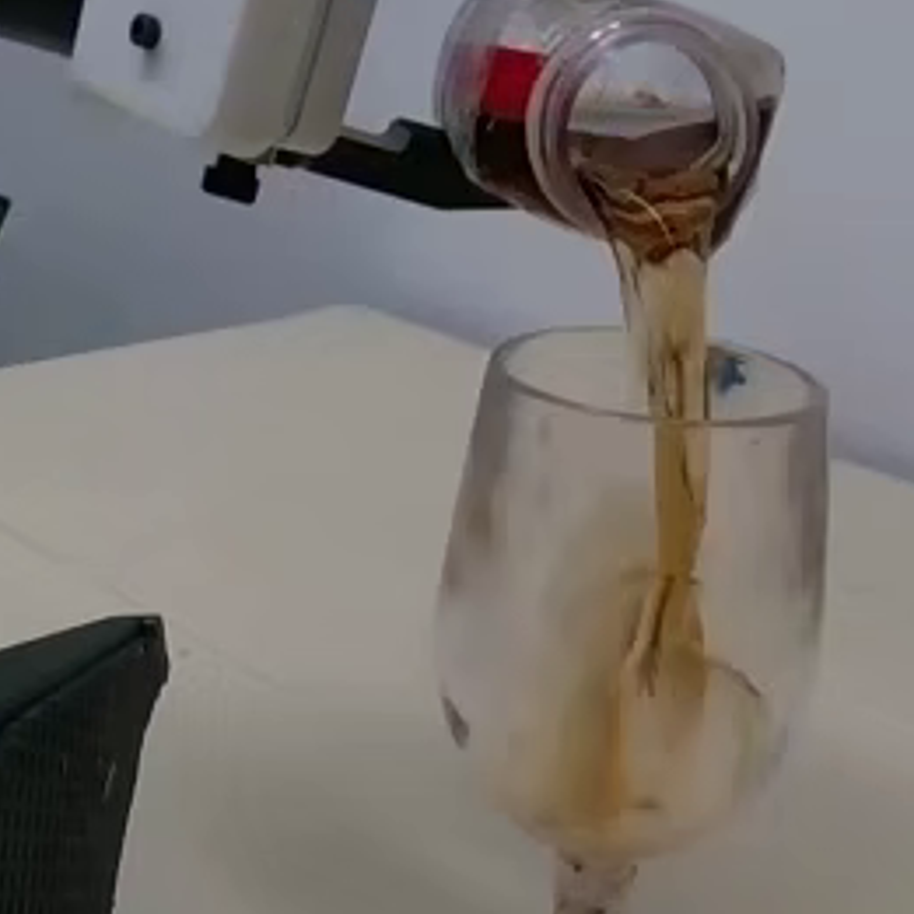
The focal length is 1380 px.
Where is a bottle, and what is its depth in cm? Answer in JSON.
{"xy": [565, 71], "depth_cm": 22.7}
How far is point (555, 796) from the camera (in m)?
0.234
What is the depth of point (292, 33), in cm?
20.9
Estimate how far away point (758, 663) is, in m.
0.230
